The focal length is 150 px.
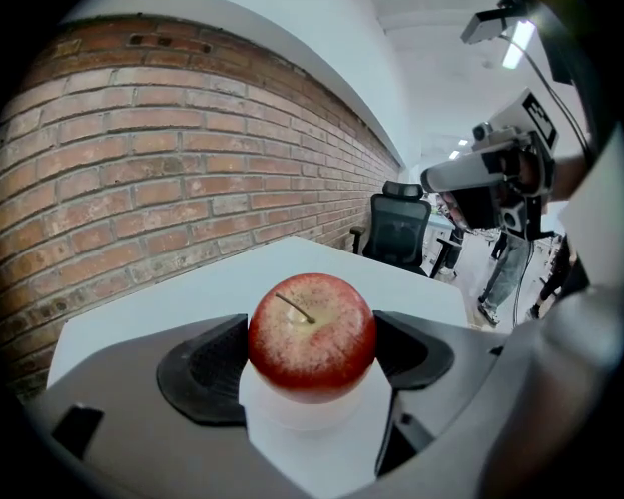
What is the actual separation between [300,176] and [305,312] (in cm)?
59.1

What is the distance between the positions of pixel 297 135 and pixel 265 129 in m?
0.146

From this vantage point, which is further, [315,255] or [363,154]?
[363,154]

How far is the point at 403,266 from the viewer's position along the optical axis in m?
1.046

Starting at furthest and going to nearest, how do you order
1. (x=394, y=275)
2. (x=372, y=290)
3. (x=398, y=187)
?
(x=398, y=187) > (x=394, y=275) > (x=372, y=290)

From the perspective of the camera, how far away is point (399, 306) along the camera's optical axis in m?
0.260

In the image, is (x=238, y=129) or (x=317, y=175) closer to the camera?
(x=238, y=129)

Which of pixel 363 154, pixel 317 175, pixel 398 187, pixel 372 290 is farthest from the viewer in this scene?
pixel 398 187

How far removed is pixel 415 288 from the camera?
1.001 ft

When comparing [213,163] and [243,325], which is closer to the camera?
[243,325]

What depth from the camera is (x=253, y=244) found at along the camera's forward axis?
0.480 metres

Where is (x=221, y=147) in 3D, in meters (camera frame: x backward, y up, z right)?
(-0.311, 0.266, -0.237)

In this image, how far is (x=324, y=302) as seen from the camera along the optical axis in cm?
6.8

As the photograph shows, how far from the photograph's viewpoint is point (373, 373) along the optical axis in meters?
0.156

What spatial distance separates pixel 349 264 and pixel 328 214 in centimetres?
45.9

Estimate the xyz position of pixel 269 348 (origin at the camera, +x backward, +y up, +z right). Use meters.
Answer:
(-0.058, -0.043, -0.019)

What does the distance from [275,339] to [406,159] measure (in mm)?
2805

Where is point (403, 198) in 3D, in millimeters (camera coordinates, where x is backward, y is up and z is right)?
(-1119, 436, 779)

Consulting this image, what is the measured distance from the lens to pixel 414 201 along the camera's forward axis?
107.8 centimetres

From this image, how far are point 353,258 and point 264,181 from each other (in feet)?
1.226

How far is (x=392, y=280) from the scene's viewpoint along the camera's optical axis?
33.5 cm

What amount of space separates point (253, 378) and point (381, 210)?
4.360ft

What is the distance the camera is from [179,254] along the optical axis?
1.002ft
